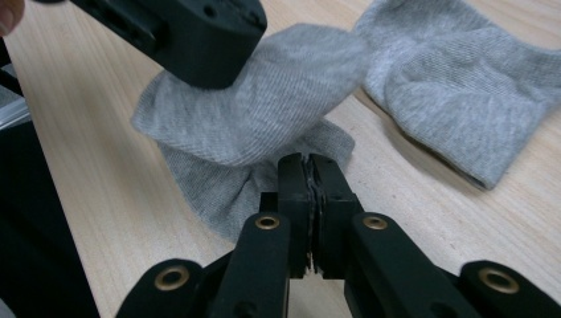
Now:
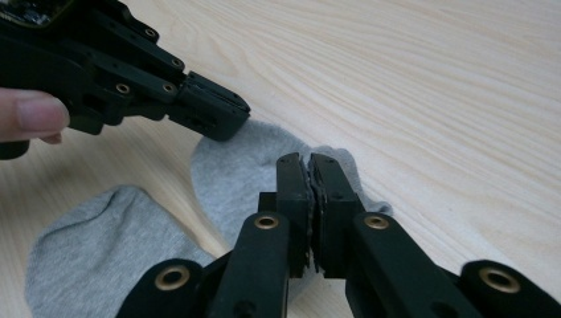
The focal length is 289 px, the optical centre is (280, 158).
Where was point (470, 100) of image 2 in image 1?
out of view
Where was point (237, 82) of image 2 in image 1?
out of view
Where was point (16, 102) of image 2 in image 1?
out of view
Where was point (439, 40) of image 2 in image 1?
out of view
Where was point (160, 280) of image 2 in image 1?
on the gripper
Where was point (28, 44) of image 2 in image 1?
out of view
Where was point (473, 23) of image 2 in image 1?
out of view
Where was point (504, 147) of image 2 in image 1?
out of view
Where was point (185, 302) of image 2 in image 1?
on the gripper
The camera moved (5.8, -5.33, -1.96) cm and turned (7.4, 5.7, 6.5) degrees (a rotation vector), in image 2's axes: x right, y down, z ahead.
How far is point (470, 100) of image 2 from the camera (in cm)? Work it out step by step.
Same point in image 1: out of view, so can't triangulate
Depth ≈ 21.0 cm
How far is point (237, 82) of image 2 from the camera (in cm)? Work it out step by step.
Same point in image 1: out of view, so can't triangulate
Depth ≈ 24.0 cm
